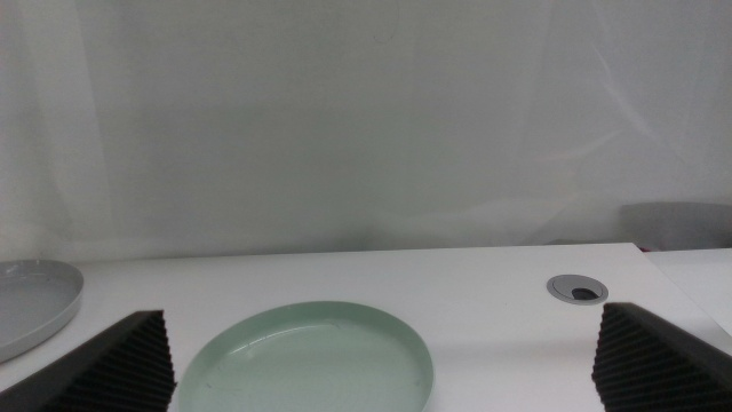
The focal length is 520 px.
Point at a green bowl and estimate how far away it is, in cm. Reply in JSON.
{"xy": [309, 361], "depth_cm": 42.2}
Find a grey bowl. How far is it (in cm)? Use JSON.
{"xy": [32, 303], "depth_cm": 52.7}
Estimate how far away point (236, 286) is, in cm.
54.5
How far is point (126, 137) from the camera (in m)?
0.559
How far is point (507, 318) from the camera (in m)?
0.472
